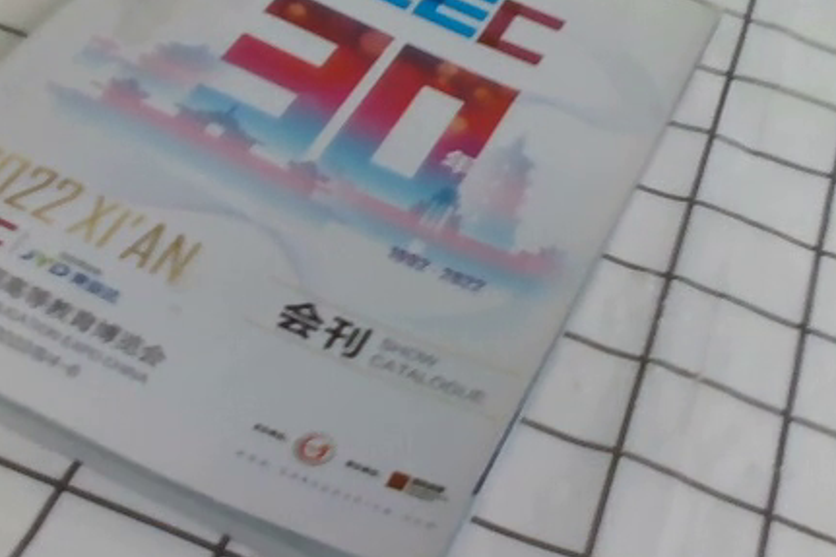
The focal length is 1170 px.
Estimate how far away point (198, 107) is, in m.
0.42
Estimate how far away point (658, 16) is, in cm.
49.5
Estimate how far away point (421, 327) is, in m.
0.38
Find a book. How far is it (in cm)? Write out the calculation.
Pixel: (255, 239)
Edge pixels: (20, 46), (563, 321)
Size in the image = √((563 − 20)² + (321 − 46)²) = 609 px
True size ≈ 21.7 cm
Distance from the camera = focal length × true size / size in the image = 1170 × 21.7 / 609 = 41.7 cm
